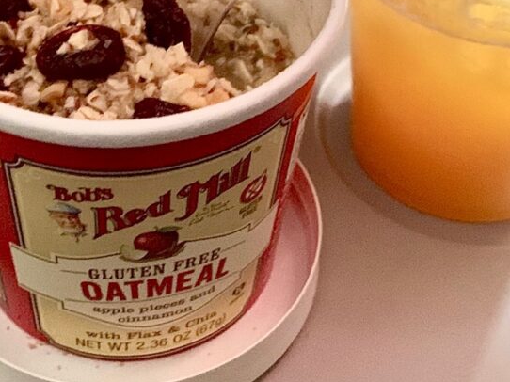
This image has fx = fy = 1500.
| real length of the dried cranberry @ (83, 58) | 20 mm |
| the cardboard cup rim depth value | 289 mm |
| width across the dried cranberry @ (83, 58) | 12 mm |
